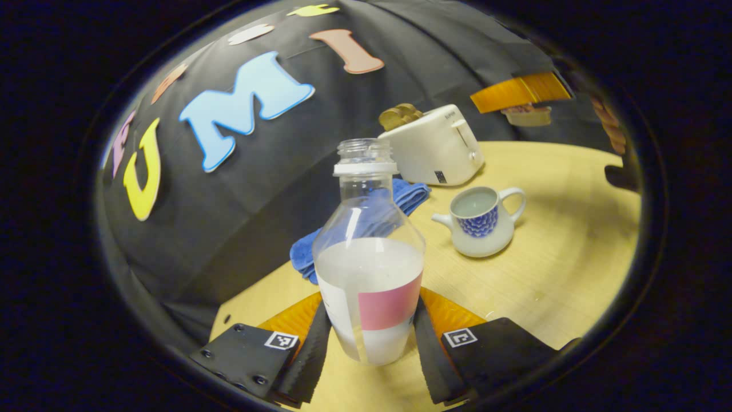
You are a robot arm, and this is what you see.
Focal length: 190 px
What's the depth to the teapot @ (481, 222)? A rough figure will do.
The teapot @ (481, 222) sits about 17 cm away.

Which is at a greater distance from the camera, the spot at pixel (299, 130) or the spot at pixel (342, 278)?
The spot at pixel (299, 130) is more distant.

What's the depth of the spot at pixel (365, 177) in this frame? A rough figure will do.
Depth: 9 cm.

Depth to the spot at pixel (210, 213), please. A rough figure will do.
About 37 cm.

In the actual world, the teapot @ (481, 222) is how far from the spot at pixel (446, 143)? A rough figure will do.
I'd say 20 cm.

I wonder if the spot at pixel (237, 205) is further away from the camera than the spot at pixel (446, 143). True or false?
true

